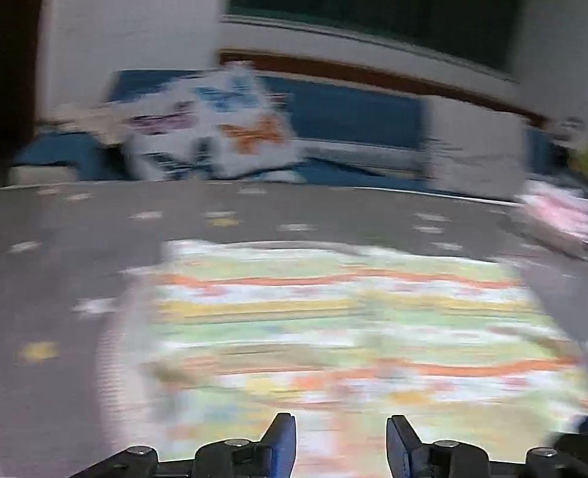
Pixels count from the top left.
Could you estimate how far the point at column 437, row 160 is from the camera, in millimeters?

1981 mm

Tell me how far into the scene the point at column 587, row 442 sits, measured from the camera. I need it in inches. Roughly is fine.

7 in

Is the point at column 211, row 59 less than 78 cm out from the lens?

no

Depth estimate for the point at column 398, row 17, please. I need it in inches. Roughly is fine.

103 in

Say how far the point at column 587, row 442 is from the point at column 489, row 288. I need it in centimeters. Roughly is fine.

24 cm

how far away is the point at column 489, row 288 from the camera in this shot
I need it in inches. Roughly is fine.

16 in

